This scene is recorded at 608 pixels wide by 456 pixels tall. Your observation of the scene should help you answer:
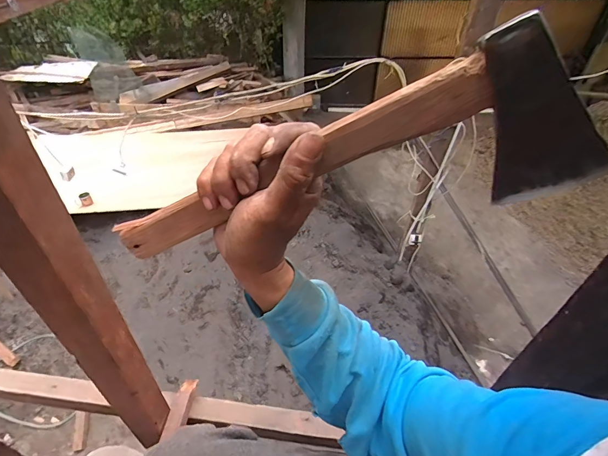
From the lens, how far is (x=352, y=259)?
268.2cm

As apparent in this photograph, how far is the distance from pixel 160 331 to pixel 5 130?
8.287 feet

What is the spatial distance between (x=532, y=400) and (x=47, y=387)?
0.996m

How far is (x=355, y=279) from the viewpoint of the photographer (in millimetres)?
2551

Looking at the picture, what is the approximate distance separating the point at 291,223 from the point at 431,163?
7.205 ft

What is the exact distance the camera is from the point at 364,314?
2513 mm

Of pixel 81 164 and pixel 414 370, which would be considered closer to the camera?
pixel 414 370

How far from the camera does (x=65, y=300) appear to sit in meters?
0.415

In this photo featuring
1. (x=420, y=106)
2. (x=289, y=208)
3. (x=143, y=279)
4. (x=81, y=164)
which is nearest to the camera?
(x=420, y=106)

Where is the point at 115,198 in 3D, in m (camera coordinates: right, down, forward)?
(-1.384, -0.220, 2.613)

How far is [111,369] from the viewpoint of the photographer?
0.534 metres

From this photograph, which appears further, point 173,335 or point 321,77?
point 173,335

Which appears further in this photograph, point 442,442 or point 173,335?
point 173,335

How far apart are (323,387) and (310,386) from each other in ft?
0.044

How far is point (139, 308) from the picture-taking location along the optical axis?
2642 mm

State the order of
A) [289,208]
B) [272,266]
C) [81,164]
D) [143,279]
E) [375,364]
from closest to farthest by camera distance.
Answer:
[289,208] < [272,266] < [375,364] < [81,164] < [143,279]

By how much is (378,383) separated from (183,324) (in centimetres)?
239.7

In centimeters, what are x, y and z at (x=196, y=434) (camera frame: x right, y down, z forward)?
(-10.6, 20.4, 35.2)

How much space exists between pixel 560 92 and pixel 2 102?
40.9cm

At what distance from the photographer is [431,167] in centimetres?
231.0

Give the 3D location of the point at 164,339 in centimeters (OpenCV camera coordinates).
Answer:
(-100.1, 80.4, 255.6)

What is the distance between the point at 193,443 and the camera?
33.8 cm

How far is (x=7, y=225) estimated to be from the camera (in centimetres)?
33.9
